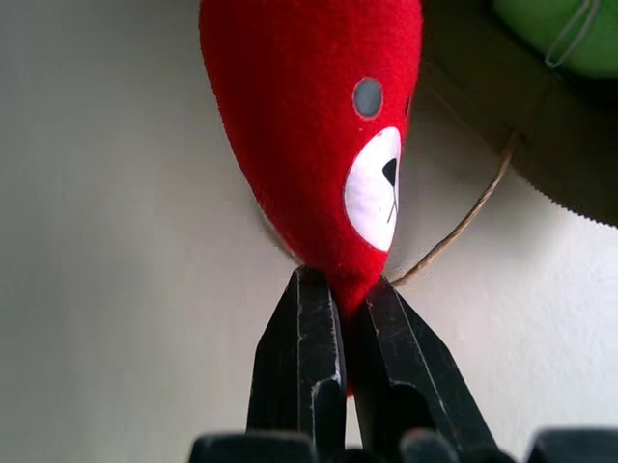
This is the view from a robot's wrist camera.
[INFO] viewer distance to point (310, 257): 7.4 centimetres
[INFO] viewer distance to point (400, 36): 6.2 centimetres
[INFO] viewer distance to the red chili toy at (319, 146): 6.2 centimetres
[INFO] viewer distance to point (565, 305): 14.6 centimetres
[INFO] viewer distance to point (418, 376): 6.0 centimetres
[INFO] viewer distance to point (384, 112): 6.4 centimetres
